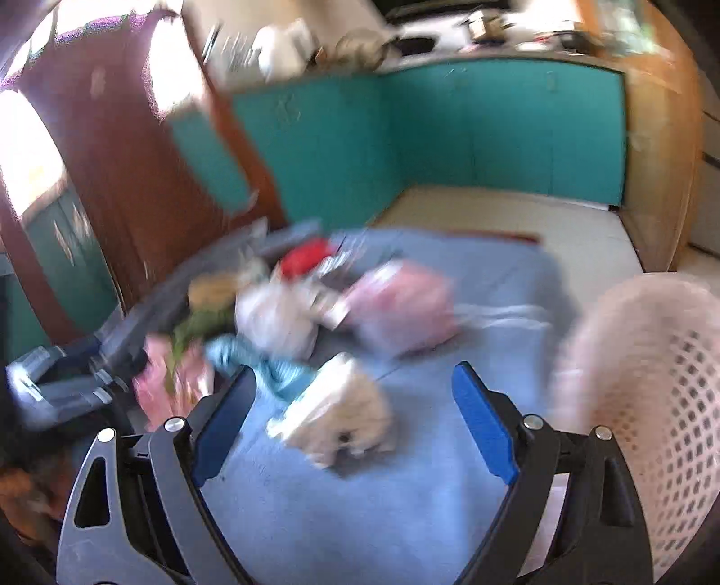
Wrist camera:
Operator: Tell me how far into the scene pixel (x=309, y=271) sits, measured from the camera. Use inches.
Robot: 11.0 in
Operator: What distance is pixel (x=295, y=329) from the camera at, in inches?
Robot: 8.5 in
Operator: Which is nearer to us in this shot, pixel (x=495, y=228) or pixel (x=161, y=214)?
Robot: Pixel (x=161, y=214)
Operator: Depth of pixel (x=142, y=307) from the viewer, in inches?
Robot: 9.8 in
Operator: Tell me the distance from the viewpoint to pixel (x=350, y=336). Use inches.
Robot: 9.7 in
Operator: Give me the range from the camera to pixel (x=392, y=433). Use inches.
Robot: 6.5 in
Operator: how far is pixel (x=392, y=433) from pixel (x=309, y=271) in real life
Use inches.
Robot: 7.0 in
Operator: How far is pixel (x=142, y=307) located from pixel (x=495, y=228), in inches?
Robot: 47.9 in
